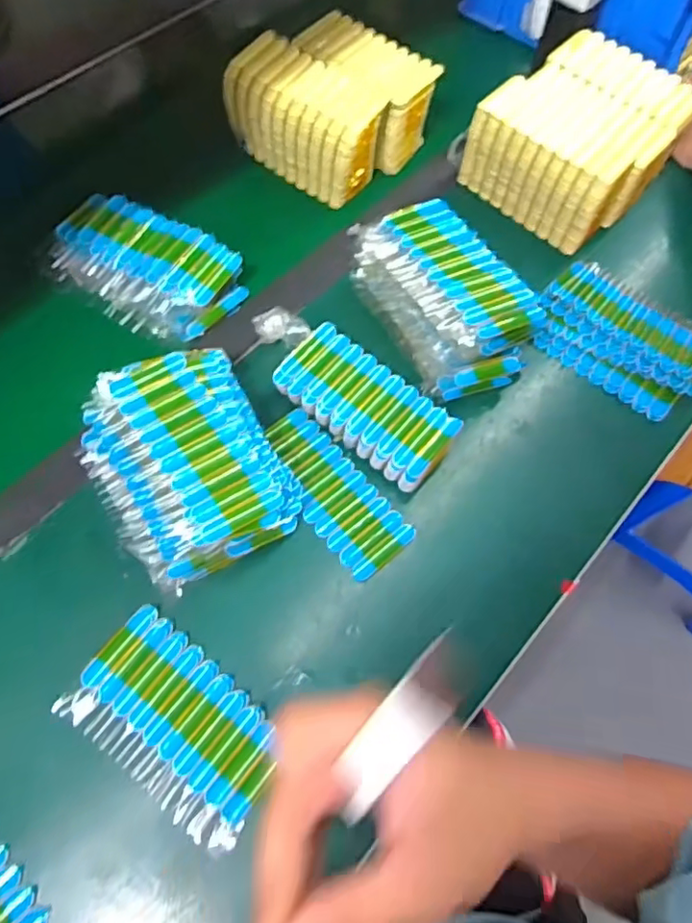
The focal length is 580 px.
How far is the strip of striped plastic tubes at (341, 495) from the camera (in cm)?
48.8
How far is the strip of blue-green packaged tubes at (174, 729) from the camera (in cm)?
40.8
